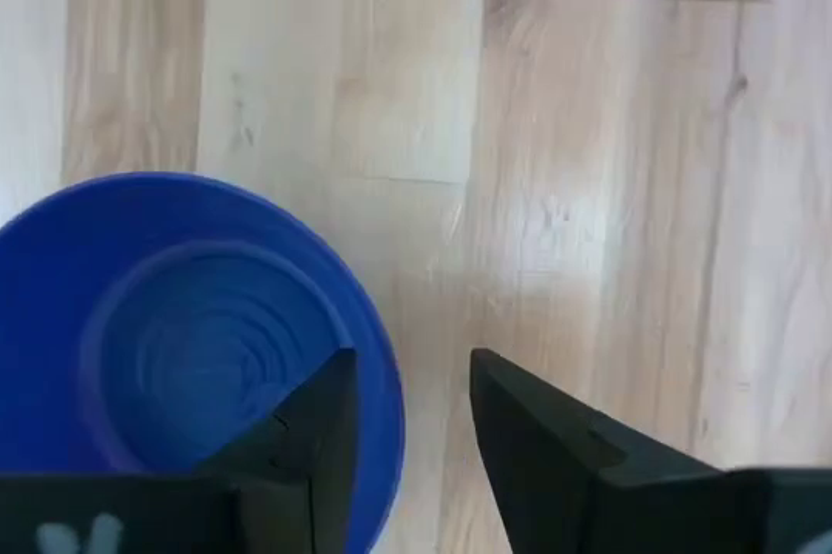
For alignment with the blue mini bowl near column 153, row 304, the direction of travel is left.
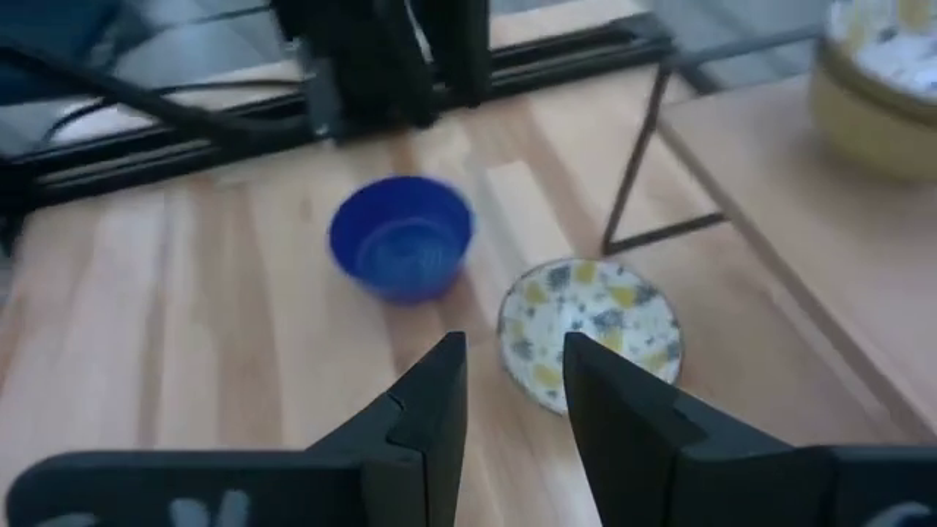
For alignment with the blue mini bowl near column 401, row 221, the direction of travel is left.
